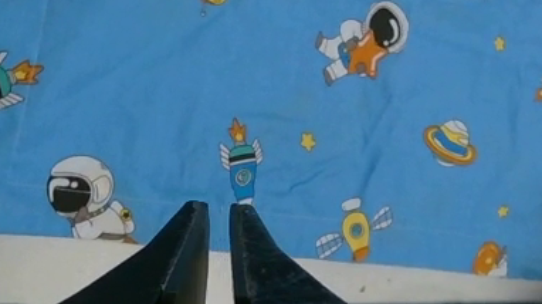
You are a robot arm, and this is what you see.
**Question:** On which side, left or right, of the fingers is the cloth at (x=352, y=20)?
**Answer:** Going by the photo, right.

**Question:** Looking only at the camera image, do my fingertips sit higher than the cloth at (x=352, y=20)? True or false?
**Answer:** False.

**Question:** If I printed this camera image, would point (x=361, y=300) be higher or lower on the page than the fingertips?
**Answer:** In the camera image, point (x=361, y=300) appears lower than the fingertips.

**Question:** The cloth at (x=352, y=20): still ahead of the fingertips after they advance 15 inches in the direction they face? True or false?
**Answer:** false

